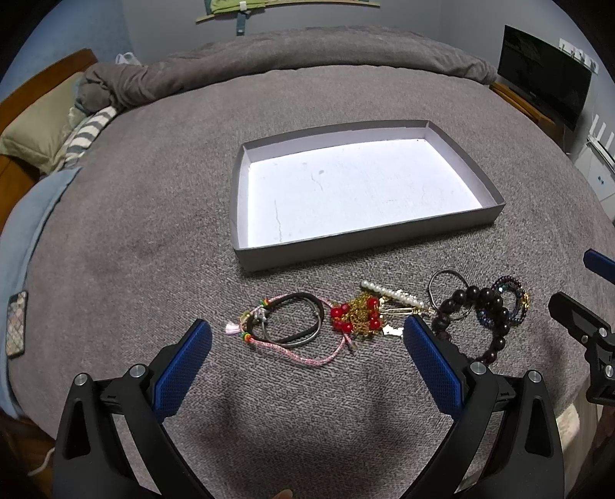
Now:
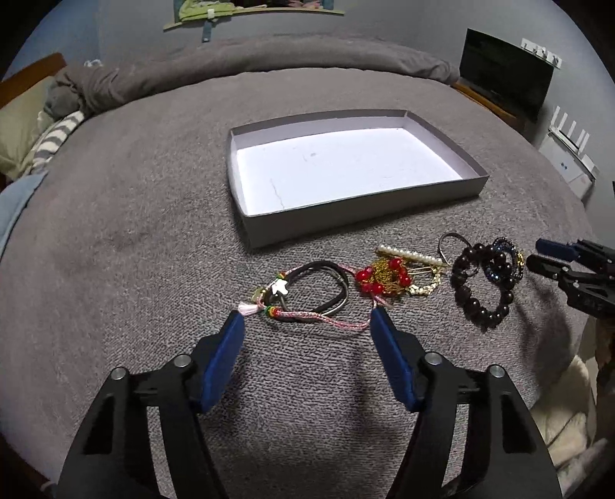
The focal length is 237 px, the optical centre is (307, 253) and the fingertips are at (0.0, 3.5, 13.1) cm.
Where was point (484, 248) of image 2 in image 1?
[479, 292]
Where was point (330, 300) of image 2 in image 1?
[304, 330]
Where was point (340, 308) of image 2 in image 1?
[311, 339]
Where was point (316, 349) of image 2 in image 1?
[282, 373]
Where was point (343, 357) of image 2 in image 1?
[305, 383]
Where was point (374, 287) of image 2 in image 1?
[343, 325]
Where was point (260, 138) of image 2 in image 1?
[273, 152]
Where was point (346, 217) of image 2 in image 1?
[338, 248]
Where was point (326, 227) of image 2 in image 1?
[317, 257]
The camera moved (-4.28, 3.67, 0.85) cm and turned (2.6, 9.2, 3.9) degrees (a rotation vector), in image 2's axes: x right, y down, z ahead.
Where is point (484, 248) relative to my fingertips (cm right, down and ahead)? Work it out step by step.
Match in image 1: (479, 292)
Lens distortion: too large to triangulate
Depth by eye ≈ 17.8 cm
Right of the camera ≈ 16.8 cm
Down from the camera ≈ -0.4 cm
From the fingertips = (right, down, depth) - fingertips = (16.8, -0.4, 17.8) - (0.0, 3.5, 13.1) = (16.8, -3.9, 4.7) cm
Between the fingers? no
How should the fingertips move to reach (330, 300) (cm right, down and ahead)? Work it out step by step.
Match in image 1: (304, 330)
Lens distortion: small
With the camera's turn undone = (304, 330) rotated by (-2.6, -9.2, -3.9) degrees = (271, 345)
Disparity in x = 271 - 330 = -59 px
Pixels from centre = 271 - 307 = -36 px
Depth = (focal length · move right - pixels from centre · move ahead) / disparity = (237 · (-4.28) - (-36) · 0.85) / (-59) = (-1014.36 - (-30.6)) / (-59) = -983.76 / (-59) = 16.7 cm
Right of the camera = (x - centre x) · depth / focal length = (330 - 307) · 16.7 / 237 = 1.6 cm
Down from the camera = (y - centre y) · depth / focal length = (300 - 253) · 16.7 / 237 = 3.3 cm
From the fingertips = (right, down, depth) - fingertips = (1.6, 3.3, 16.7) - (0.0, 3.5, 13.1) = (1.6, -0.2, 3.6) cm
Between the fingers? no
